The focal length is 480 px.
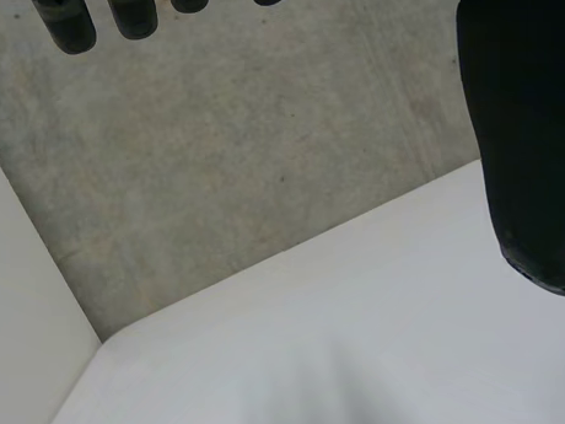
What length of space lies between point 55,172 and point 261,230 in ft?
1.000

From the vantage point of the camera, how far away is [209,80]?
677mm

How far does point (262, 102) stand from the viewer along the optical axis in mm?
693

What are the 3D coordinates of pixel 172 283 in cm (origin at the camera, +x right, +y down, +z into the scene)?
(-16.5, 10.6, 73.2)

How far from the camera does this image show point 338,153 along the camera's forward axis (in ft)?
2.374

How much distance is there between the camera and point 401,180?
29.27 inches

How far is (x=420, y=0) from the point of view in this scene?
2.259 ft

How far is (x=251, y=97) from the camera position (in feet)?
2.262

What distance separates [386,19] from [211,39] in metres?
0.256

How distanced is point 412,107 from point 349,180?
0.145 meters

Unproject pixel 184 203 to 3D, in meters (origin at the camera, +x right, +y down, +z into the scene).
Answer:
(-0.143, -0.013, 0.711)

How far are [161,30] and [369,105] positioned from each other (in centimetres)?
31.6

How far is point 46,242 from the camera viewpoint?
2.295ft

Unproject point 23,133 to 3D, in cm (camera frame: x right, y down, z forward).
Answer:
(-36.0, -10.9, 66.3)

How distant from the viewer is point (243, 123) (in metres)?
0.696

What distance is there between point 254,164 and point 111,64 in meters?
0.244

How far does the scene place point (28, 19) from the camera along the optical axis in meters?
0.630
